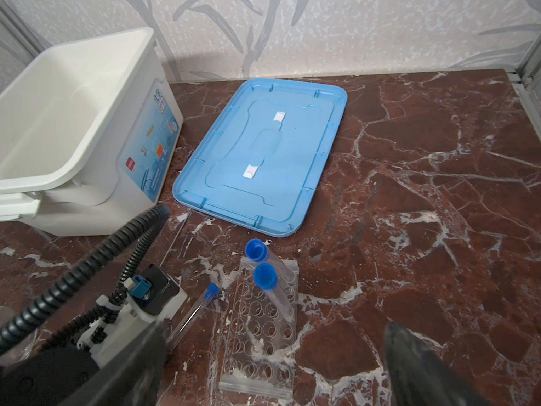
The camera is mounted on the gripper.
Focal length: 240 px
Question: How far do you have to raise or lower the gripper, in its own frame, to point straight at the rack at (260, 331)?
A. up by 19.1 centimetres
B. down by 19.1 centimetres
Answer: B

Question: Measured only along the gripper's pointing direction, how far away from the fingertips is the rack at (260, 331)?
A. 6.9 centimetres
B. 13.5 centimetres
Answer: B

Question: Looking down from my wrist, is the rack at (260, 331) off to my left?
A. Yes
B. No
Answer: A

